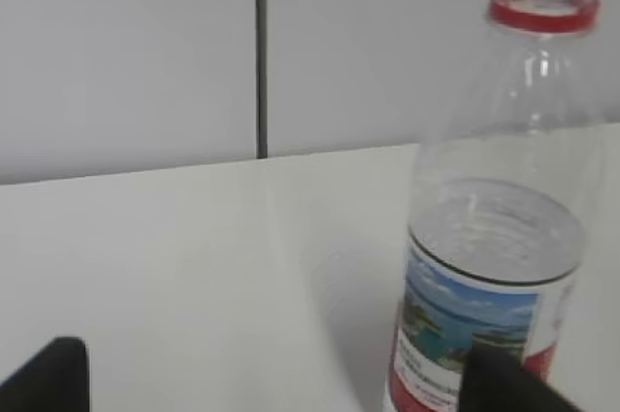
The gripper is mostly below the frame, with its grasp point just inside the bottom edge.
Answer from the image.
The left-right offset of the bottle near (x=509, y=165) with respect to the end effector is 7.4 cm right.
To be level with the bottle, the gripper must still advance 11.2 cm.
